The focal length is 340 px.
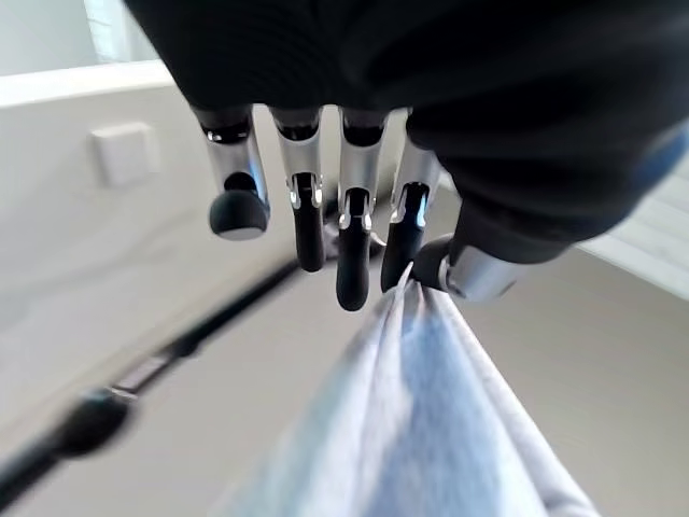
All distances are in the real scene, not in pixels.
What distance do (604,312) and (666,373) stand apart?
0.167 m

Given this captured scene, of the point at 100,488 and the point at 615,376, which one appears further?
the point at 615,376

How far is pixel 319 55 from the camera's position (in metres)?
0.062

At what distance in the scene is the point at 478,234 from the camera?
80 millimetres

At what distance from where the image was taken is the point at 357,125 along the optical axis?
0.128 meters

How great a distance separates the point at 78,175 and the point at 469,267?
62.4 centimetres

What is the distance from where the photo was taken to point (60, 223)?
0.517 m

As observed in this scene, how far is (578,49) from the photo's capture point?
44mm

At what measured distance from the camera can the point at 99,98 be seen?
1.604ft

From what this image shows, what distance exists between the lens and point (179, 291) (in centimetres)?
74.6

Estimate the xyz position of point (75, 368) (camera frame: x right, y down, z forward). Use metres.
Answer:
(-0.526, 0.173, 0.644)

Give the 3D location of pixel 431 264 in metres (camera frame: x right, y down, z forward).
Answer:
(0.026, -0.004, 0.112)

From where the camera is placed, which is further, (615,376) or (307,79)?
(615,376)

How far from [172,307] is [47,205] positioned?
12.38 inches

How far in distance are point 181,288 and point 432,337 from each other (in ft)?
2.278

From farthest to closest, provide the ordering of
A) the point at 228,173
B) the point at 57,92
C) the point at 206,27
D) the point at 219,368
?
the point at 219,368 > the point at 57,92 > the point at 228,173 > the point at 206,27

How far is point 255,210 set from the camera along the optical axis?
0.111m

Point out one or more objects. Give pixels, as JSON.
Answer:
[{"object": "garment", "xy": [419, 430]}, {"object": "black bar", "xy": [162, 357]}]
